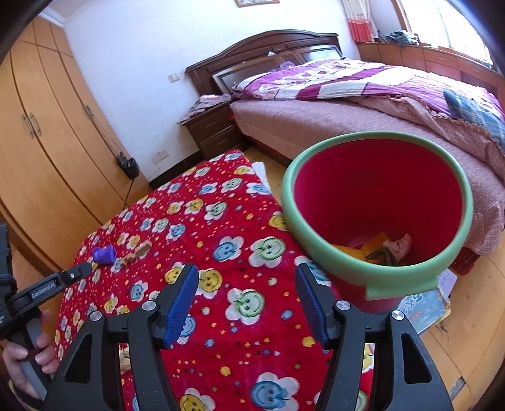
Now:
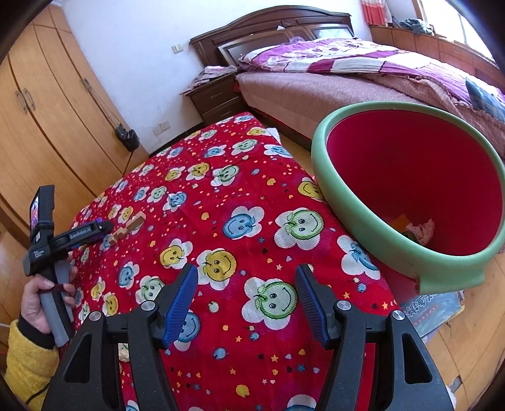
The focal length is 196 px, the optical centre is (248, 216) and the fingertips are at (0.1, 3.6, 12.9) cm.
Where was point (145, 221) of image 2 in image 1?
[151, 248]
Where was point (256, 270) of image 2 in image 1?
[236, 283]
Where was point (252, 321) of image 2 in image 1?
[232, 319]
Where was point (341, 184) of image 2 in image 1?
[299, 220]
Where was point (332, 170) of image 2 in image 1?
[294, 208]
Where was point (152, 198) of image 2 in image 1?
[156, 229]
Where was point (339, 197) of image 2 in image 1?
[298, 229]
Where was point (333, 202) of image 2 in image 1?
[294, 232]
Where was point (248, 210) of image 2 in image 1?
[232, 239]
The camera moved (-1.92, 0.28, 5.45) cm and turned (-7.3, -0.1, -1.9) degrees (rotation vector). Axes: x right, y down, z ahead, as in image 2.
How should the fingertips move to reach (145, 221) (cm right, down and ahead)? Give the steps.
Same point in image 1: (151, 248)
Lens distortion: too large to triangulate
Estimated depth ≈ 24.0 cm
Right of the camera ≈ -13.9 cm
Down from the camera ≈ 0.7 cm
Offset = (right, down, depth) - fingertips = (-13.9, 0.7, 24.0) - (0.1, 3.6, 12.9) = (-14.0, -2.9, 11.1) cm
Would closing now pinch that exact spot? no
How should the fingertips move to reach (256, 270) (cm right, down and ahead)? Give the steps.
Same point in image 1: (236, 283)
Lens distortion: small
With the camera's turn undone = (236, 283) rotated by (7.3, 0.1, 1.9) degrees = (235, 256)
Disparity in x = 235 - 256 = -21 px
Pixels from centre = 235 - 248 = -13 px
Depth = (focal length · move right - pixels from centre · move ahead) / disparity = (196 · (-1.92) - (-13) · 5.45) / (-21) = (-376.32 - (-70.85)) / (-21) = -305.47 / (-21) = 14.5 cm
Right of the camera ≈ 0.7 cm
Down from the camera ≈ 4.1 cm
Offset = (right, down, depth) - fingertips = (0.7, 4.1, 14.5) - (0.1, 3.6, 12.9) = (0.6, 0.5, 1.6) cm
Would closing now pinch that exact spot? maybe
